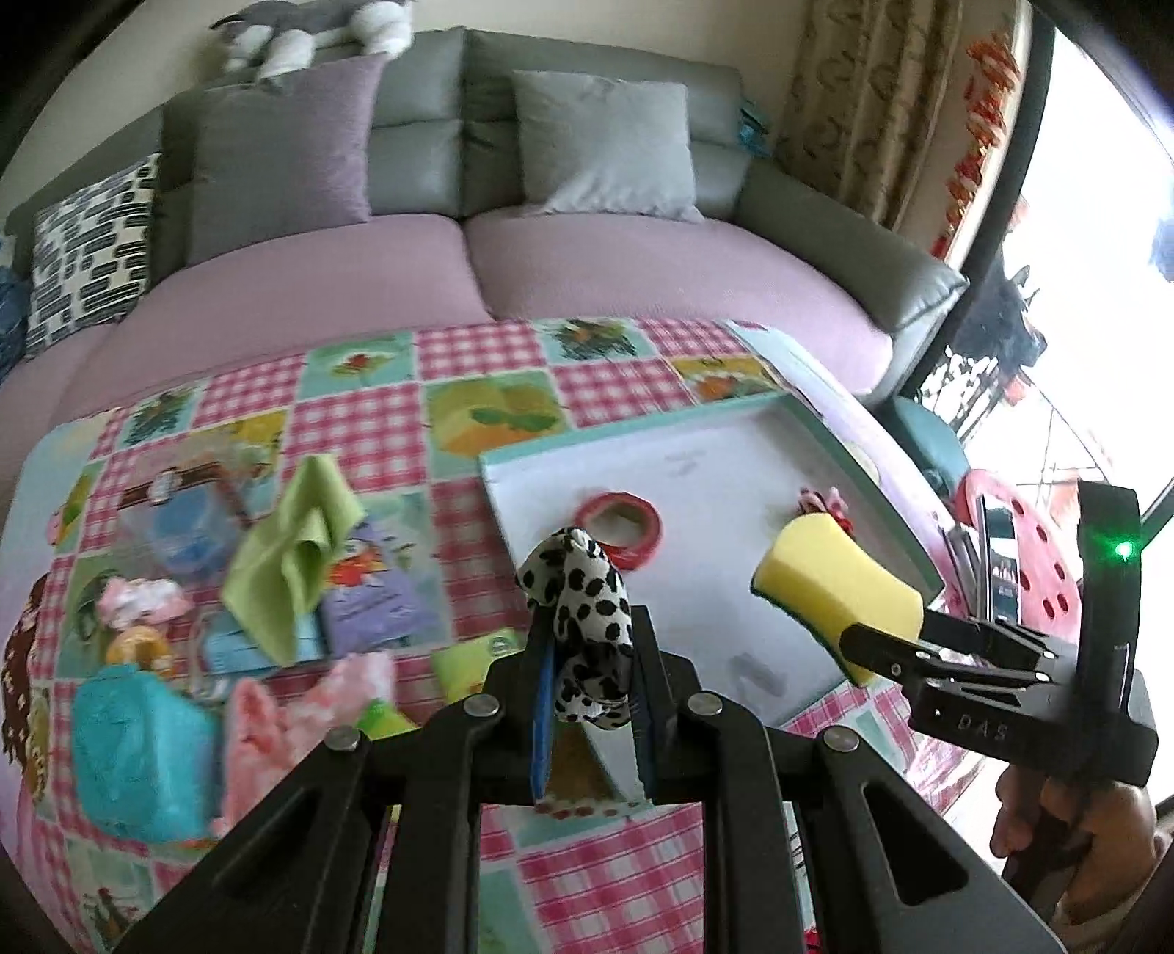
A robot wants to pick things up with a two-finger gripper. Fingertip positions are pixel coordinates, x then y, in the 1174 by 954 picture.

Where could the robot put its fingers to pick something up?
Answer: [[575, 780], [620, 757]]

